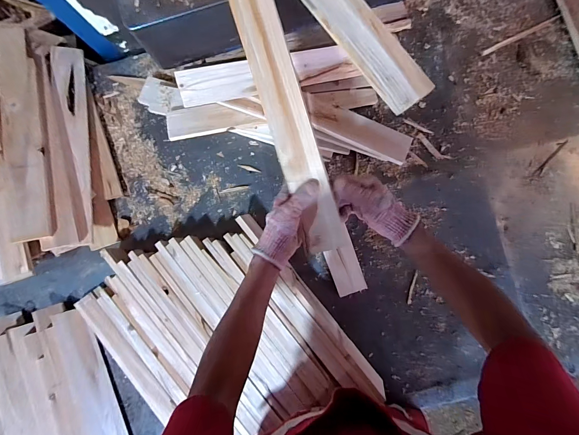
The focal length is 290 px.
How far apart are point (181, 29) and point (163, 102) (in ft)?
0.661

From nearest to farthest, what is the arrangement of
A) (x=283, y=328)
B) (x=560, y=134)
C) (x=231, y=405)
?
1. (x=231, y=405)
2. (x=283, y=328)
3. (x=560, y=134)

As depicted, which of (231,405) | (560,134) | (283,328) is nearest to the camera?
(231,405)

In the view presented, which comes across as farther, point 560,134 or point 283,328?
point 560,134

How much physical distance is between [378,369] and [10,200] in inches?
34.65

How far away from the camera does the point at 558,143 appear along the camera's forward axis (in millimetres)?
675

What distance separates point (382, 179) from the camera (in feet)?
2.302

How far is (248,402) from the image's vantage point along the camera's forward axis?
2.038ft

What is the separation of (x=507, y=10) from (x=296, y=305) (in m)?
0.862

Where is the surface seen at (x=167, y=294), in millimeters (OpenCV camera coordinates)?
(-270, 170, 650)

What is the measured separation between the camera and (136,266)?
659 millimetres

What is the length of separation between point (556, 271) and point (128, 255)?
0.961 m

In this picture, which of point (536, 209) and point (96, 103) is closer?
point (536, 209)

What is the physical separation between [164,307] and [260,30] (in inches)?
22.57

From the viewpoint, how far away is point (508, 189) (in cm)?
67.5

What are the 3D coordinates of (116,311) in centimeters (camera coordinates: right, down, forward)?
(-38.4, 20.9, 65.4)

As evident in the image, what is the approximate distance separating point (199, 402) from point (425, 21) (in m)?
0.900

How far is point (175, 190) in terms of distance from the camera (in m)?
0.734

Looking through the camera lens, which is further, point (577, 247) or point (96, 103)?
point (96, 103)

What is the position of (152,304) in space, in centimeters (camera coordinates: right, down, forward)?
(-30.2, 19.2, 65.1)

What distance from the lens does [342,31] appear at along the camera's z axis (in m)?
0.454

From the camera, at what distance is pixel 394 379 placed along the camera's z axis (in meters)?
0.665

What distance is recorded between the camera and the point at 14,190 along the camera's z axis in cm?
62.2
